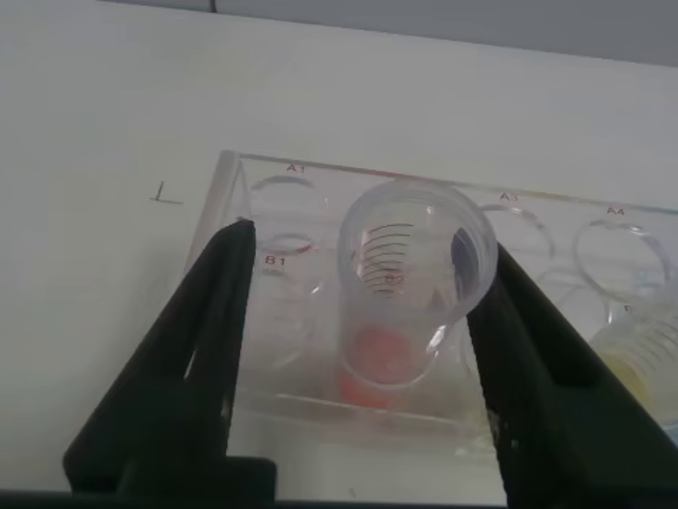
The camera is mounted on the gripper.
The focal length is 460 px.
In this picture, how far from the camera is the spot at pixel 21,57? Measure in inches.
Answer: 10.4 in.
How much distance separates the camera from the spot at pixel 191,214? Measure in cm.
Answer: 22.1 cm.
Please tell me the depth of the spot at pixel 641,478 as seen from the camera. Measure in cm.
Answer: 7.2 cm.
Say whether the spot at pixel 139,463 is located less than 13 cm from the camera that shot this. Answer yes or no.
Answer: Yes.
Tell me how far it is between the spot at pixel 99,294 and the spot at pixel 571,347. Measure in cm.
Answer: 18.5 cm.
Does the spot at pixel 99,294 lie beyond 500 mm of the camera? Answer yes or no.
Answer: No.
